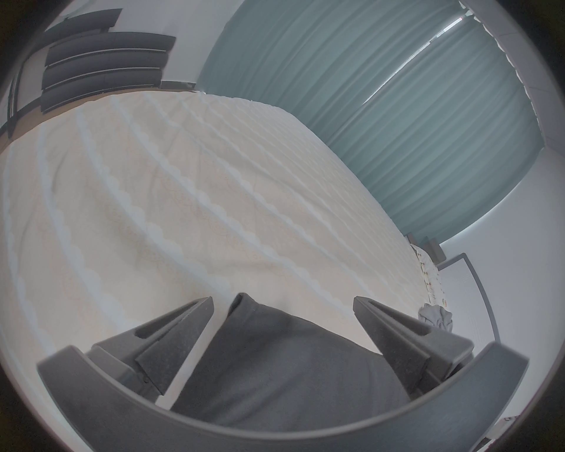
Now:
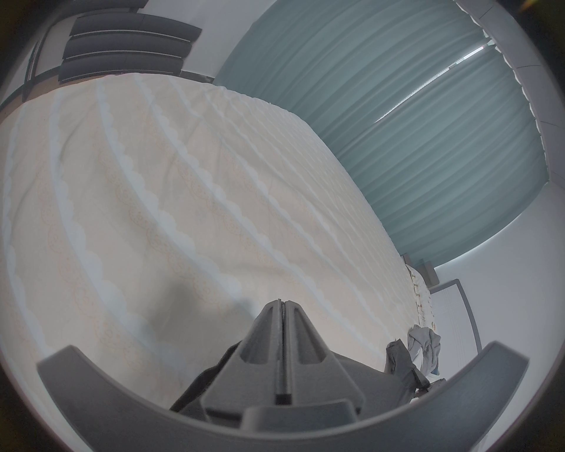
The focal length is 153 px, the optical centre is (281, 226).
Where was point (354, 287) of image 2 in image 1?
[354, 273]
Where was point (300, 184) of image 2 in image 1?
[287, 176]
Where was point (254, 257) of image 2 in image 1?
[242, 255]
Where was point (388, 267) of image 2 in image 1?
[391, 249]
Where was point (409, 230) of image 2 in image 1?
[410, 209]
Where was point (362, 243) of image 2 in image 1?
[361, 227]
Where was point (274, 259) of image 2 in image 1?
[263, 255]
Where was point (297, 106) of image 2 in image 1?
[282, 98]
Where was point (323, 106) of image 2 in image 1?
[308, 95]
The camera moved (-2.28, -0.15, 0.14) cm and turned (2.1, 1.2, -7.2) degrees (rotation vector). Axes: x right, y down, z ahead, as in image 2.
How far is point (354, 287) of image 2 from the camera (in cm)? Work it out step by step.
In image 1: (354, 273)
Lens distortion: too large to triangulate
Estimated depth ~ 29.1 cm
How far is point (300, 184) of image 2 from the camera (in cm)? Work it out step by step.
In image 1: (287, 176)
Lens distortion: small
Corrected for the turn = (287, 176) rotated by (-2.1, -1.2, 7.2) degrees = (290, 183)
Disparity in x = 290 - 300 = -10 px
Pixels from centre = 290 - 281 = 9 px
Depth = (focal length * move right - pixels from centre * move ahead) / disparity = (153 * (-2.28) - 9 * 0.14) / (-10) = (-348.84 - 1.26) / (-10) = -350.1 / (-10) = 35.0 cm
